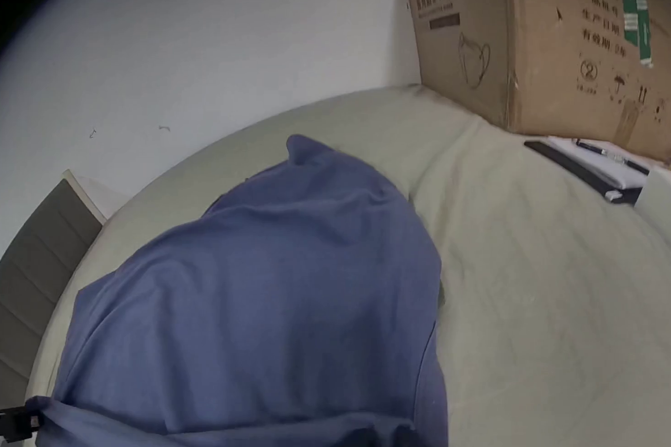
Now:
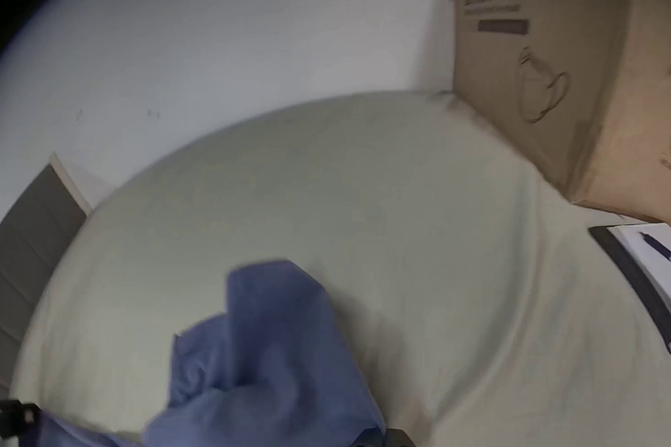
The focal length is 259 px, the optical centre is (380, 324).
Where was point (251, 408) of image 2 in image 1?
[276, 238]
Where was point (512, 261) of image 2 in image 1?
[453, 157]
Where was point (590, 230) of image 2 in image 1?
[525, 143]
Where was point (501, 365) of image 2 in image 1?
[446, 197]
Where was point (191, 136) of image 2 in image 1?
[200, 145]
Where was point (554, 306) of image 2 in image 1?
[487, 173]
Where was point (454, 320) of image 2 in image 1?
[412, 183]
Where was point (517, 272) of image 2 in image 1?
[457, 161]
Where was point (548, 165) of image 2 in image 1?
[490, 114]
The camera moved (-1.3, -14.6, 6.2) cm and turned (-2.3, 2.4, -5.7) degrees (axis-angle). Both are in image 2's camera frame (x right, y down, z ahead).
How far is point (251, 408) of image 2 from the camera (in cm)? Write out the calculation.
In image 1: (276, 238)
Lens distortion: too large to triangulate
Estimated depth: about 14.1 cm
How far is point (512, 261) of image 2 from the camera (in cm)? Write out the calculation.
In image 1: (453, 157)
Lens distortion: too large to triangulate
Estimated depth: about 19.2 cm
